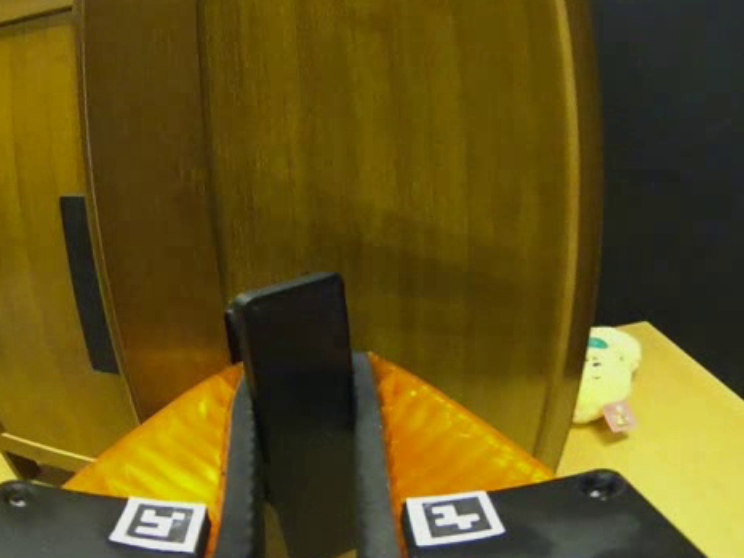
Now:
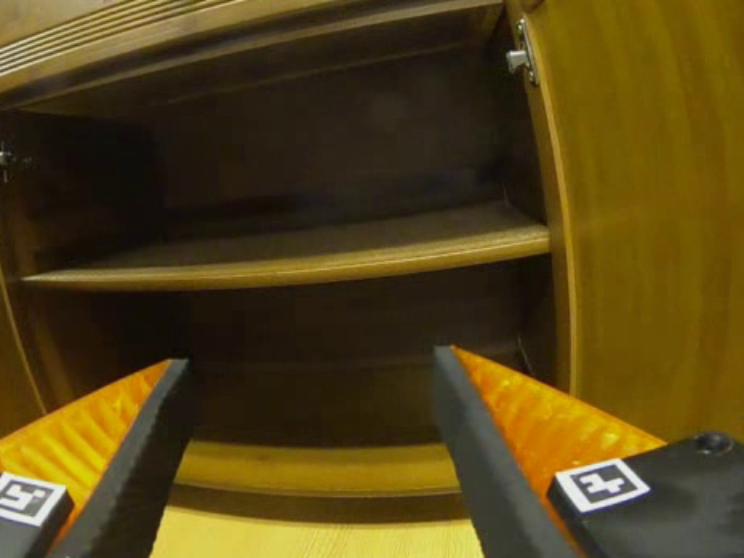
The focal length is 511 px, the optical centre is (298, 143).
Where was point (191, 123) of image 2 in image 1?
hidden
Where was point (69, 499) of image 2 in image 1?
on the gripper
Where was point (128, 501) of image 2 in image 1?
on the gripper
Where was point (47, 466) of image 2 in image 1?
on the gripper
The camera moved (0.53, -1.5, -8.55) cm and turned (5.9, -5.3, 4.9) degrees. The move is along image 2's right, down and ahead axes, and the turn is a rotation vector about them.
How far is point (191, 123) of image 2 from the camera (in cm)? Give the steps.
In image 1: hidden, so can't triangulate
Depth by eye ≈ 82.2 cm
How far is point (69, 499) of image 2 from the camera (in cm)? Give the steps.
In image 1: it moves with the camera, so can't triangulate
Depth by eye ≈ 6.9 cm
